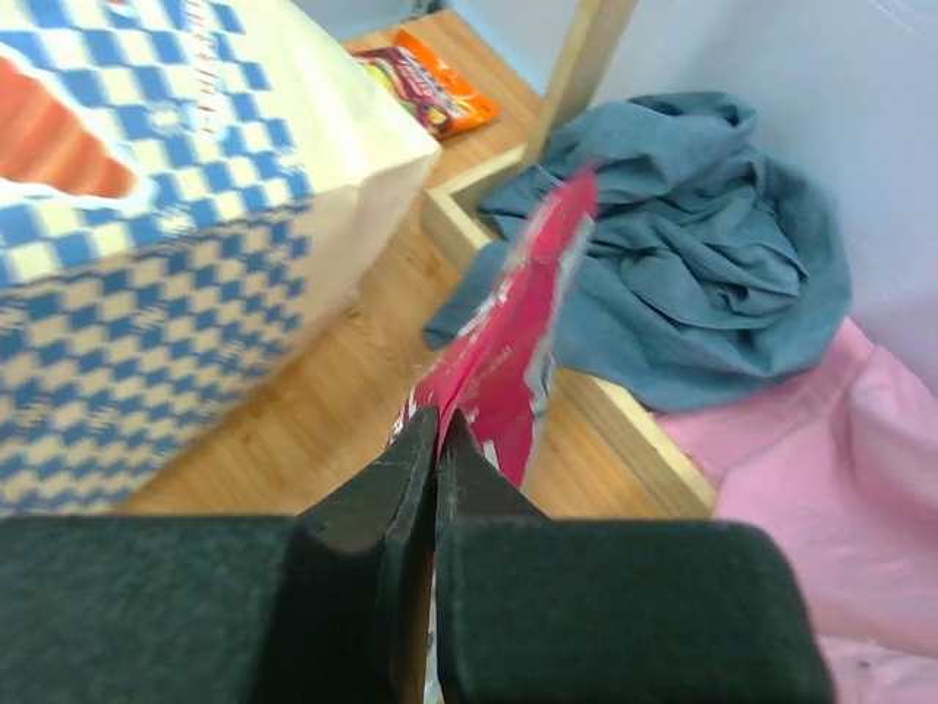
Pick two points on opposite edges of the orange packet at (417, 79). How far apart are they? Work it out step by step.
True span ≈ 11.9 cm
Edge pixels: (381, 48), (474, 128)
Span in the image = √((474 - 381)² + (128 - 48)²) = 123 px
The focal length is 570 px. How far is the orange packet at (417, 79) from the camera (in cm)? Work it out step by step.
Distance from the camera = focal length × true span / span in the image = 570 × 11.9 / 123 = 55.1 cm
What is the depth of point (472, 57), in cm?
64.6
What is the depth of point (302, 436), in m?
0.416
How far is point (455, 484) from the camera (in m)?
0.093
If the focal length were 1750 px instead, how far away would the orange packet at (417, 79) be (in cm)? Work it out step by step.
Distance from the camera = focal length × true span / span in the image = 1750 × 11.9 / 123 = 169.3 cm
